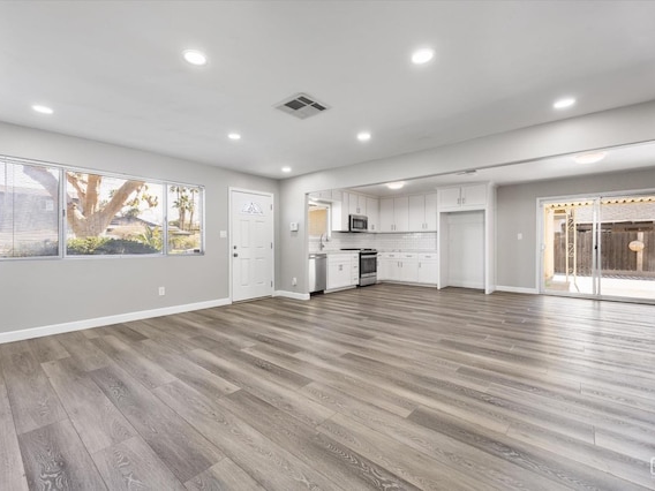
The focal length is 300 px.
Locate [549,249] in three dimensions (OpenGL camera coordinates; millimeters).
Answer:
(4637, -84, -6333)

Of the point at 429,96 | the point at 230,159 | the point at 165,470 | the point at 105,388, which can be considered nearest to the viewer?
the point at 165,470

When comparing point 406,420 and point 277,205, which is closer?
point 406,420

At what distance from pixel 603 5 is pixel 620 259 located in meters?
5.74

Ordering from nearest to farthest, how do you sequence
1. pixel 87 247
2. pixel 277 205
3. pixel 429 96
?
pixel 429 96, pixel 87 247, pixel 277 205

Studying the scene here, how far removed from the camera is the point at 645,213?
5439 millimetres

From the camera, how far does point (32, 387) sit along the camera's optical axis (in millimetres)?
2320

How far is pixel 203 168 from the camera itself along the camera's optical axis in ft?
16.7

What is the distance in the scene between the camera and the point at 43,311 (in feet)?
11.8

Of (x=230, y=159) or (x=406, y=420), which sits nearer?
(x=406, y=420)

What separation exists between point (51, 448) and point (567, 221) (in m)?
7.98

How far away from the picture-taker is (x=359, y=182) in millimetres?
5096

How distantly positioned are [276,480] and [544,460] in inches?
52.9

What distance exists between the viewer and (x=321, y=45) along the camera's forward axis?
2.09 meters

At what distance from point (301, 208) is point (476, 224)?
4.15 m

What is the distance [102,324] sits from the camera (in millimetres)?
4026

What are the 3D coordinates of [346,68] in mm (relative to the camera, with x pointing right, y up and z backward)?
(148, 1387, -2366)

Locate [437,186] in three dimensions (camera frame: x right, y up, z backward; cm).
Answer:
(251, 136, -692)

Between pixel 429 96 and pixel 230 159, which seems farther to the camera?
pixel 230 159

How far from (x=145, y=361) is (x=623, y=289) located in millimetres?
7753

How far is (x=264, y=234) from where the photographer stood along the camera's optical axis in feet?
20.0

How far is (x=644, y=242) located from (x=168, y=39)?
7736 mm

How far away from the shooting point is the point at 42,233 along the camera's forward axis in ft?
11.9
